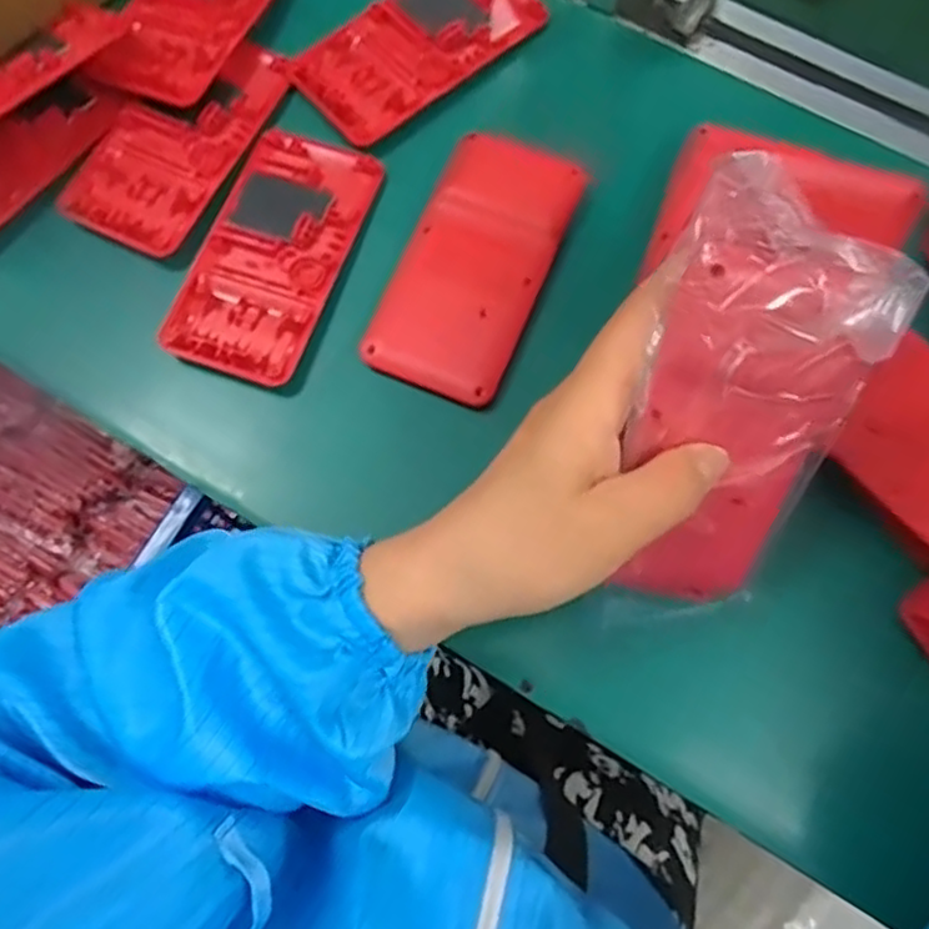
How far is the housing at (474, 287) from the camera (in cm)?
33.6
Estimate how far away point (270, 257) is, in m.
0.34
